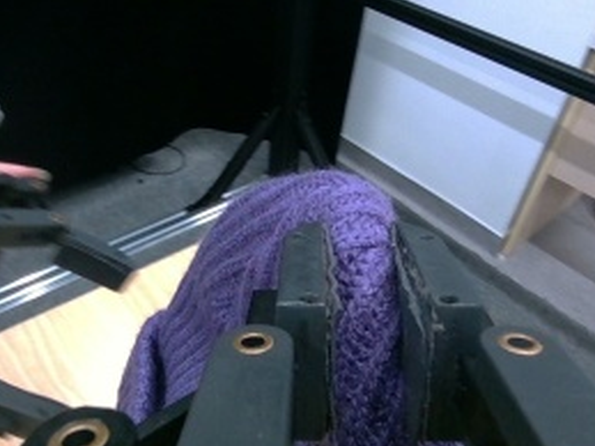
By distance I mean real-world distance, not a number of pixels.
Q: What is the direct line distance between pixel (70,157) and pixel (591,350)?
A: 1581 mm
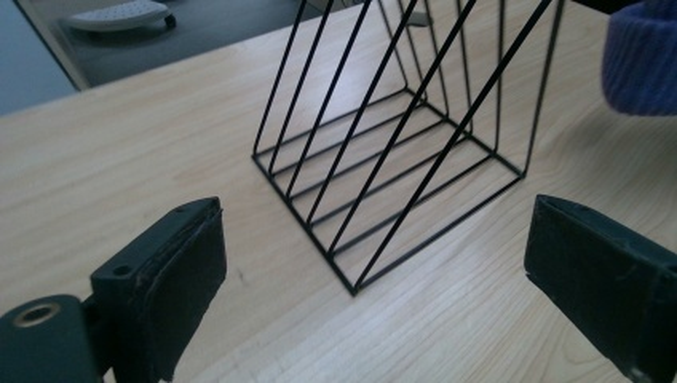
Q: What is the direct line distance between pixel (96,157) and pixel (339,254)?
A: 245 mm
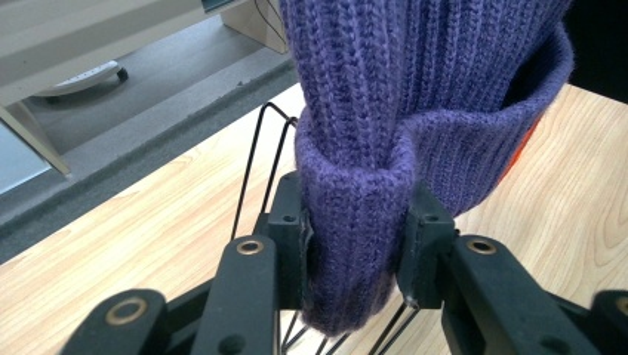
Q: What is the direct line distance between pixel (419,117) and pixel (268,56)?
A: 1737 mm
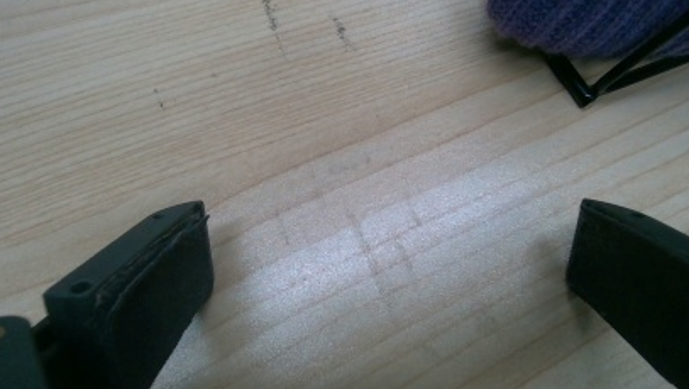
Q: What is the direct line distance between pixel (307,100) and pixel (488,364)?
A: 91 mm
